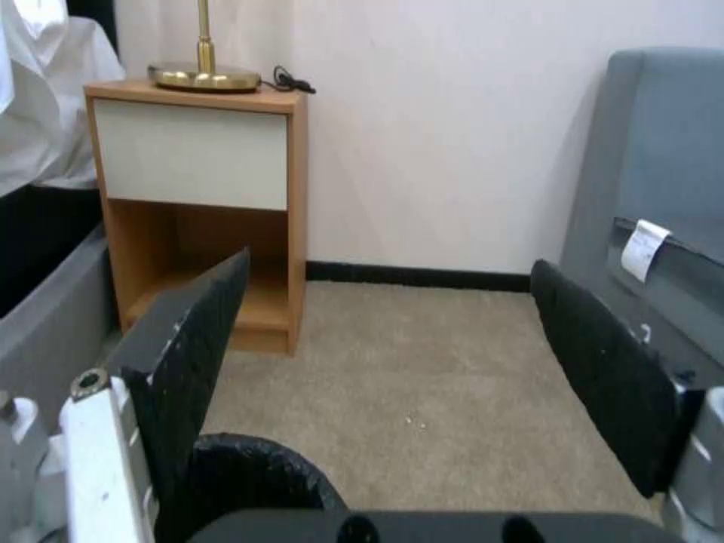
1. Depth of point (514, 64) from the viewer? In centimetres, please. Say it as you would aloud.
One hundred one centimetres.
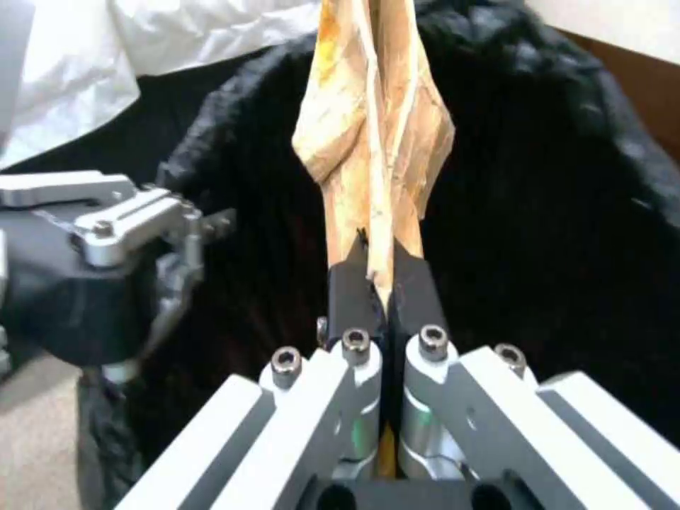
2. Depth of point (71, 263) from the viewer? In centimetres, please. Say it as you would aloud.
Ten centimetres.
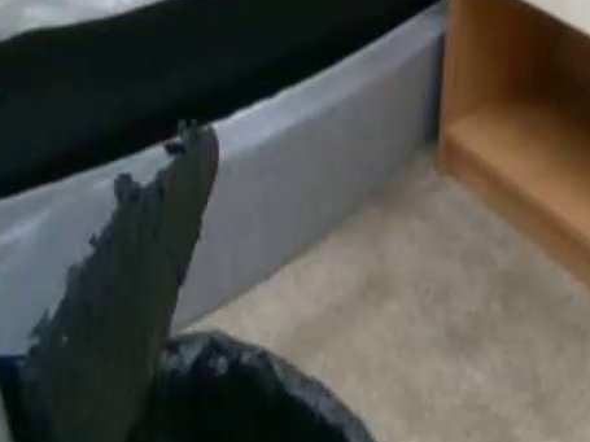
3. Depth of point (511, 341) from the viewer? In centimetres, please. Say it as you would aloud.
Seventy-eight centimetres.
